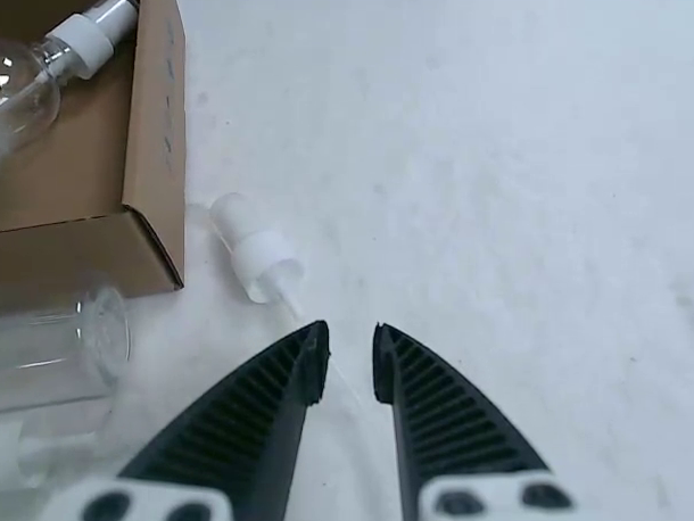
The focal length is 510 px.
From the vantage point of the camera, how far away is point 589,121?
26.0 centimetres

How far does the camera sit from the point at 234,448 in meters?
0.090

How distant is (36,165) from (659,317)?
278 mm

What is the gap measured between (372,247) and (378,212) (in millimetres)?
19

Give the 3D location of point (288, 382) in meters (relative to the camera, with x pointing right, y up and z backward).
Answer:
(-0.013, -0.027, -0.111)

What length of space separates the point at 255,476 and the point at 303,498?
0.302ft

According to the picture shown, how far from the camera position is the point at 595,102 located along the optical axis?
26.7 cm

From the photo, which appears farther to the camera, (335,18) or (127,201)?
(335,18)

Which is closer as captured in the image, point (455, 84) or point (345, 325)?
point (345, 325)

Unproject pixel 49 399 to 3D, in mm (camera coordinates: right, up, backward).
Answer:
(-102, -48, -179)

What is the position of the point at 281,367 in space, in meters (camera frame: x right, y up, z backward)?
(-0.015, -0.024, -0.117)

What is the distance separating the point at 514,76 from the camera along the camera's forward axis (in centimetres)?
27.6

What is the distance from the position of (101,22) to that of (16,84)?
0.171 ft

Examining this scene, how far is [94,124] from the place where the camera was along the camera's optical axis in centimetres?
25.4

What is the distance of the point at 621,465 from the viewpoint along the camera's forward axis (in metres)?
0.174

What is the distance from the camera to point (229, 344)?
19.3cm

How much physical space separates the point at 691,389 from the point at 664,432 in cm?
2.2

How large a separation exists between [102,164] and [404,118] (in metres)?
0.146

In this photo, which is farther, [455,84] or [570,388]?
[455,84]

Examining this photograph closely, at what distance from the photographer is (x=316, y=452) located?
17.3 cm

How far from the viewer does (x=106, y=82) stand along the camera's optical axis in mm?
267
